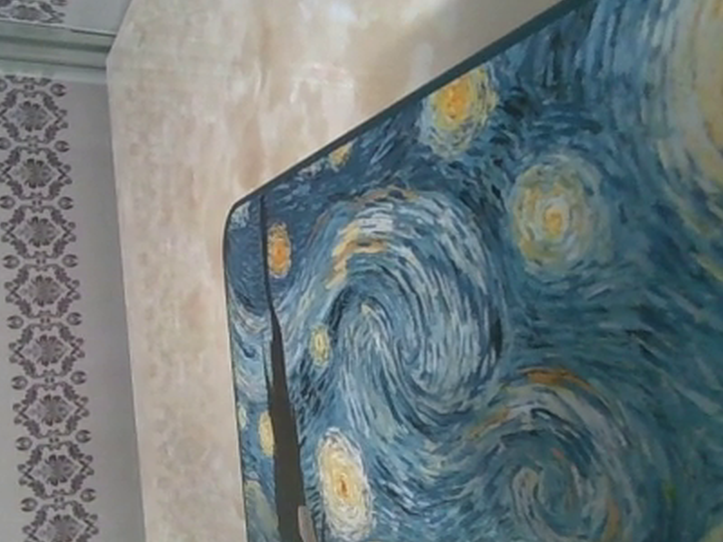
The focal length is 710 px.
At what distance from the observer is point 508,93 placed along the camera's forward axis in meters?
0.105

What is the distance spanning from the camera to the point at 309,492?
152mm

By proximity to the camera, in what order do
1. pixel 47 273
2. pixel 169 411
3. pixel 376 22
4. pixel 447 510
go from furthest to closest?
pixel 47 273, pixel 169 411, pixel 376 22, pixel 447 510

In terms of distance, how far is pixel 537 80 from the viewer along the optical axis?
0.100m

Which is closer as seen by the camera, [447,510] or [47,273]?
[447,510]

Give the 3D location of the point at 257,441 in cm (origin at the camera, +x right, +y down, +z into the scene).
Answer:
(-2.6, 4.3, 17.7)

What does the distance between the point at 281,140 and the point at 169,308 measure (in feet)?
0.784

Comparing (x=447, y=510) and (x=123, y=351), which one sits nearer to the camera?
(x=447, y=510)

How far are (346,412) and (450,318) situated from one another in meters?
0.037

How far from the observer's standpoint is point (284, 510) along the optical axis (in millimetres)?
165

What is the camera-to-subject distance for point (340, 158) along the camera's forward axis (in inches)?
5.63

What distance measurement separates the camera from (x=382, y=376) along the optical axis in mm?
131

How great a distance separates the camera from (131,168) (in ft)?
2.057

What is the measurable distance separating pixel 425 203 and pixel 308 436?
6.2 centimetres

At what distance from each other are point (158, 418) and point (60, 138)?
329mm

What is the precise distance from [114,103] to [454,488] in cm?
64.2

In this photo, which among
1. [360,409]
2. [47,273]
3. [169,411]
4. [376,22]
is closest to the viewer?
[360,409]

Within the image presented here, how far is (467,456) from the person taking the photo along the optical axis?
11.3 cm

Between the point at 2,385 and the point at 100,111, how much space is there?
0.987 ft

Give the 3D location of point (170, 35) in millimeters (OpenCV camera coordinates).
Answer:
(-133, -164, 505)

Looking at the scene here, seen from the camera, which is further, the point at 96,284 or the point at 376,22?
the point at 96,284

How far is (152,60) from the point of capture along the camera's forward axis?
1.797ft

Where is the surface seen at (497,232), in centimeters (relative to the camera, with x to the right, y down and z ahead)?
(2.0, -0.6, 10.7)
